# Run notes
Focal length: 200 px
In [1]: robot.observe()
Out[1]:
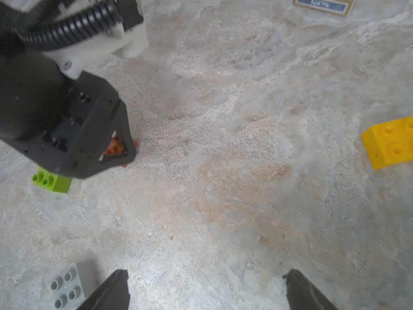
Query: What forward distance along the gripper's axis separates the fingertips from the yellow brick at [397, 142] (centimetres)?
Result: 8.8 centimeters along the approach axis.
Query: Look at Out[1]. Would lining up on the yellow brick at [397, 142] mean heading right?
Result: yes
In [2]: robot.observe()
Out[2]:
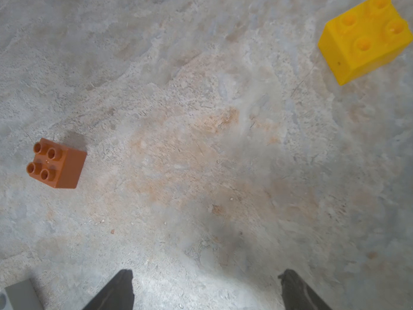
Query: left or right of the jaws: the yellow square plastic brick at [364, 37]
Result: From what I can see, right.
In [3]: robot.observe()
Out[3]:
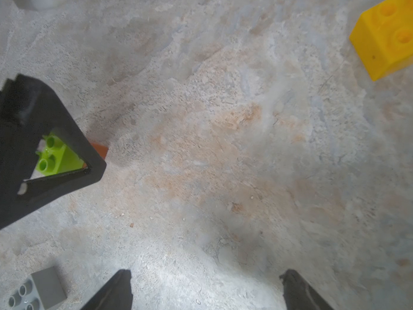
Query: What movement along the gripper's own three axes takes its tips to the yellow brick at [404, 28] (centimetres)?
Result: It's 10.1 centimeters to the right, 10.0 centimeters up and 5.9 centimeters forward.
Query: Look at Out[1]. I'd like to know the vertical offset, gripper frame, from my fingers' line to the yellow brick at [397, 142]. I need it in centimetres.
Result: Around 3.1 centimeters up, I think.
